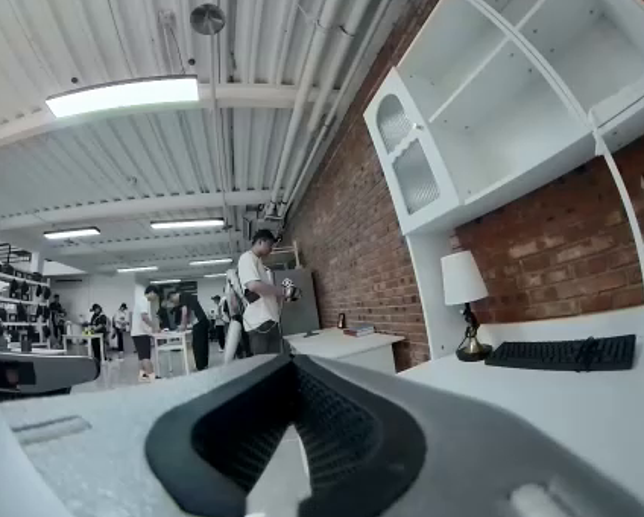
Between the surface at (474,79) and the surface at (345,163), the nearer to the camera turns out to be the surface at (474,79).
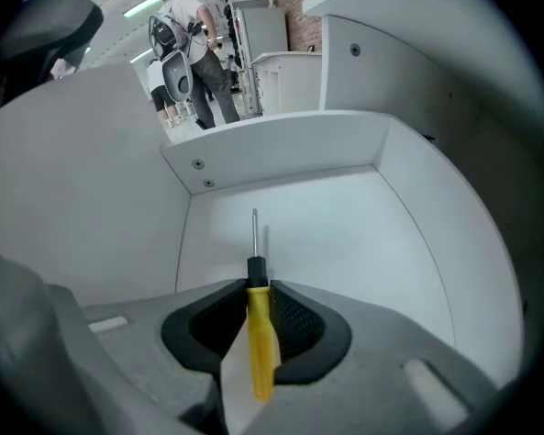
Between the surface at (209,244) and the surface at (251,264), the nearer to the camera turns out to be the surface at (251,264).
